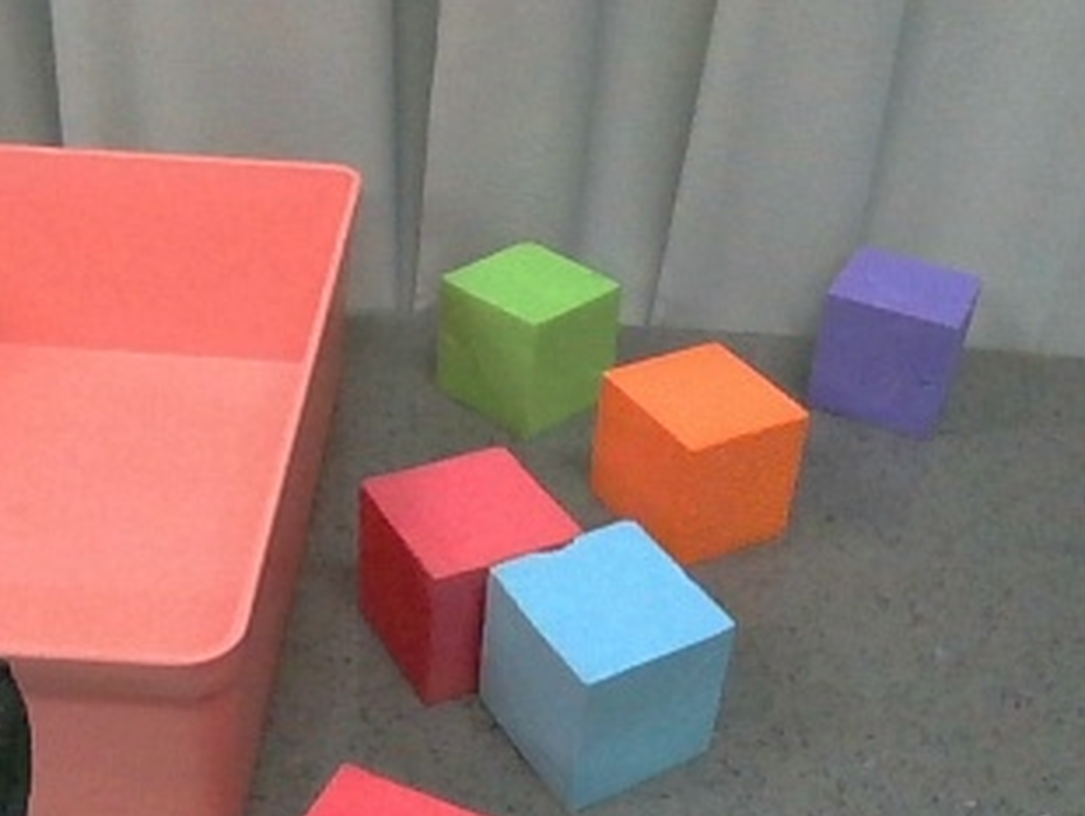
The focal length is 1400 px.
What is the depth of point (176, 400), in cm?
63.9
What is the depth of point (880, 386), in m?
0.651
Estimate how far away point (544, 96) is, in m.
0.664
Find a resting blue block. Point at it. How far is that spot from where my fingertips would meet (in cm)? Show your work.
Where the fingertips would meet: at (616, 716), depth ≈ 10.2 cm
Resting blue block: at (603, 642), depth ≈ 43.0 cm
Ahead = object depth − fingertip depth = 43.0 − 10.2 = 32.8 cm
Right of the fingertips ≈ 2.9 cm
Down from the fingertips ≈ 3.7 cm
Straight-line distance = √(ahead² + right² + down²) = √(32.8² + 2.9² + 3.7²) = 33.1 cm
